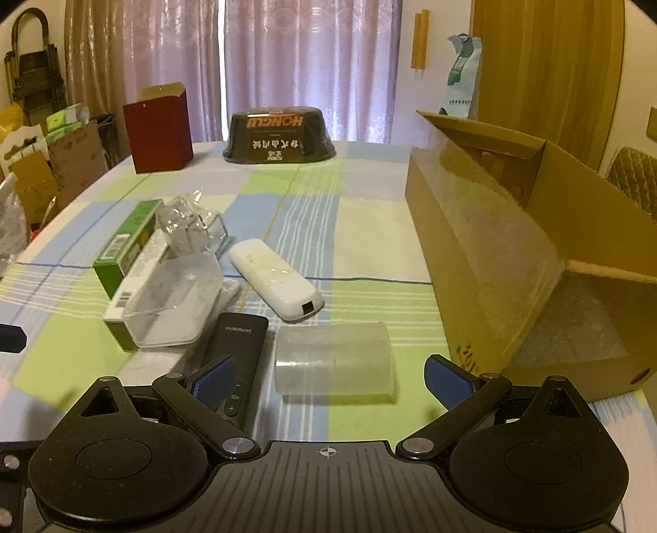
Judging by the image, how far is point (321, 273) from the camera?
0.941 feet

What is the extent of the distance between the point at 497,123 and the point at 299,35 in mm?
1035

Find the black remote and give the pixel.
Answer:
[238,353]

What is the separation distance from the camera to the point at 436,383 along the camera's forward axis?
118 millimetres

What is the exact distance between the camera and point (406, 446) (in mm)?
57

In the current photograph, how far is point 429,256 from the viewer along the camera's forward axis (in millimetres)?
292

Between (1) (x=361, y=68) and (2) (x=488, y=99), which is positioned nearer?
(2) (x=488, y=99)

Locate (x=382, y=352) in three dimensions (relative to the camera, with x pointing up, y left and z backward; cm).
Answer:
(-4.3, -3.4, -18.8)

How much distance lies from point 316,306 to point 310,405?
0.085 metres

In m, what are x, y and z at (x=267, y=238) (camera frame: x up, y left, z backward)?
(0.050, 0.065, -0.327)

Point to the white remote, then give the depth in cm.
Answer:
(275, 283), 25.2 cm

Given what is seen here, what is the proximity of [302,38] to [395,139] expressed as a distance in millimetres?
650

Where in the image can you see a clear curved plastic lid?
(333, 361)

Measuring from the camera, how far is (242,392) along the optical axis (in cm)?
17.4

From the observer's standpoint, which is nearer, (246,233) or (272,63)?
(246,233)

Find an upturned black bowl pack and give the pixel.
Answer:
[279,135]

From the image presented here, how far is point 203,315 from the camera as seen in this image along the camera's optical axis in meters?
0.205

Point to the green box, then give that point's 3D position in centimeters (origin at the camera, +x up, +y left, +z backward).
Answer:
(127, 246), at (3.3, 17.5, -22.7)

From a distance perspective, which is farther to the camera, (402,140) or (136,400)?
(402,140)

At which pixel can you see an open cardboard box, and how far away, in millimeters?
(493,254), 154 millimeters

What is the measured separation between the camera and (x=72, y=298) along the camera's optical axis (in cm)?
24.4

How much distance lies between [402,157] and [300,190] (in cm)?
26.2

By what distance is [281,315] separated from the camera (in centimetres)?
23.8
